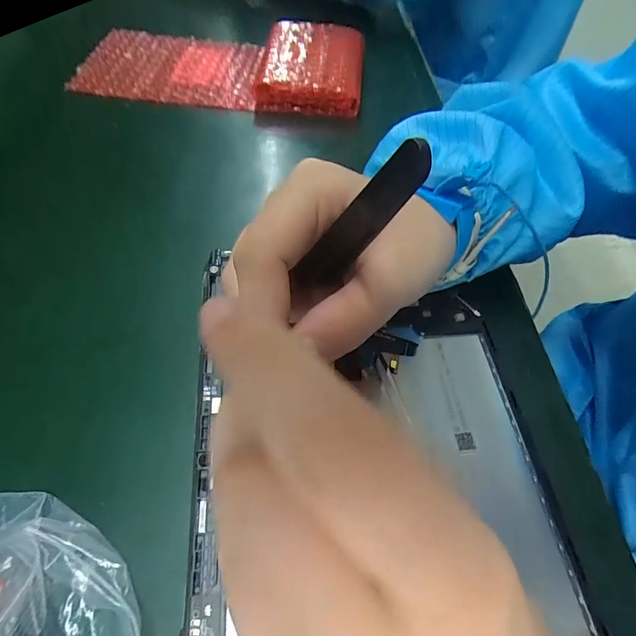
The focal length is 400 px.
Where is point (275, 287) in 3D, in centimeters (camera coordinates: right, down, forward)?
(-1.2, -0.9, 11.7)

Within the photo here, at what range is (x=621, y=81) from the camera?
0.692ft

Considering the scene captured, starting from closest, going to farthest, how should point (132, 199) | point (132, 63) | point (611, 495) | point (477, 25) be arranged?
point (611, 495) → point (132, 199) → point (132, 63) → point (477, 25)

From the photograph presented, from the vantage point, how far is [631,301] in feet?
1.157

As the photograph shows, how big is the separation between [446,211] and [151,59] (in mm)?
390

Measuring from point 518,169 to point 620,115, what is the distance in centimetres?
7.4

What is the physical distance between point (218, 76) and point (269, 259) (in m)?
0.355

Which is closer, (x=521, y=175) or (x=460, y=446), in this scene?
(x=460, y=446)

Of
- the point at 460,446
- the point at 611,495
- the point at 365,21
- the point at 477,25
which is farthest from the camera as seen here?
the point at 477,25

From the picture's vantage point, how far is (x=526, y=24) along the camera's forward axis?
57.5 centimetres

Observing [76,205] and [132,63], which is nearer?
[76,205]

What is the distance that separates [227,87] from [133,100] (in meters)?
0.086

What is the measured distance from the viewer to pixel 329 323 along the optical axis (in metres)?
0.119

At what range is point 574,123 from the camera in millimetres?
241

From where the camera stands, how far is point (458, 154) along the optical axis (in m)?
0.214

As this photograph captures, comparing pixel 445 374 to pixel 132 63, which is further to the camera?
pixel 132 63

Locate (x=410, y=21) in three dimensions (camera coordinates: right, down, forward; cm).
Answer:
(12.2, -38.9, 52.7)

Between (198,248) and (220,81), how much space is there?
0.539 feet

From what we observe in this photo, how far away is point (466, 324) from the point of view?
0.702 feet

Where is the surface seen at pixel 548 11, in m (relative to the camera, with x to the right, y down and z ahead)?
(0.336, -0.445, 0.583)

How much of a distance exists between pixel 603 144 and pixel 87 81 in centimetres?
42.4

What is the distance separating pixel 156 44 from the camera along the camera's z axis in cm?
41.9

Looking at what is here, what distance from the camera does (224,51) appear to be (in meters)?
0.415
